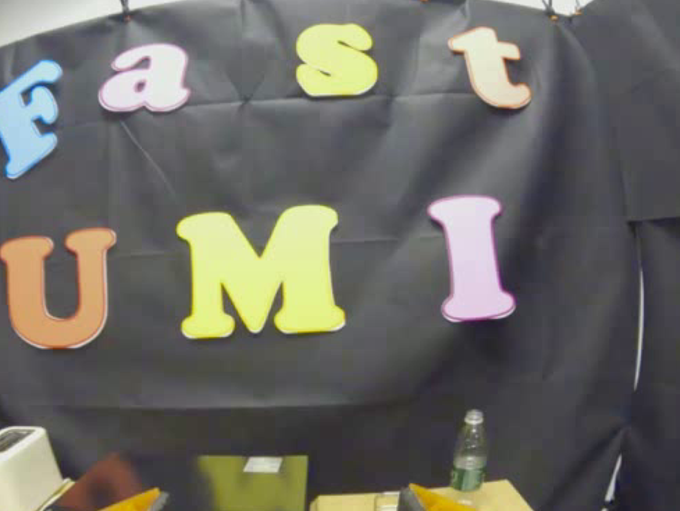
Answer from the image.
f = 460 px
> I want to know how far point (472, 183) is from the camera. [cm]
100.1
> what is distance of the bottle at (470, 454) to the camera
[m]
0.705
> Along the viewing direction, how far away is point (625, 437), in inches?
36.4
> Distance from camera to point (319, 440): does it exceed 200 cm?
Nope.
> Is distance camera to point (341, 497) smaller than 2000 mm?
Yep.
